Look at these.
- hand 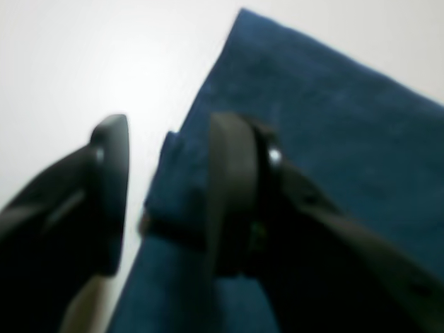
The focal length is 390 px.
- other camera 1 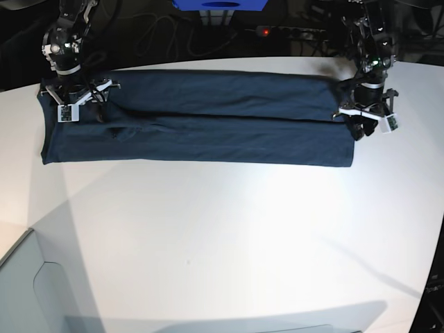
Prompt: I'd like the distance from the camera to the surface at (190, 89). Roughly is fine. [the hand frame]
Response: 7 inches

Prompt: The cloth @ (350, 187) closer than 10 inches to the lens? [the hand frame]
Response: Yes

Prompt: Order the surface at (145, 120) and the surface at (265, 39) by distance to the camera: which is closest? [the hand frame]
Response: The surface at (145, 120)

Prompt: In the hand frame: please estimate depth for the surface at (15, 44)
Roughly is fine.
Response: 6 inches

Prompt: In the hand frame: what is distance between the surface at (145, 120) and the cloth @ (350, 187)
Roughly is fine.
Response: 4 inches

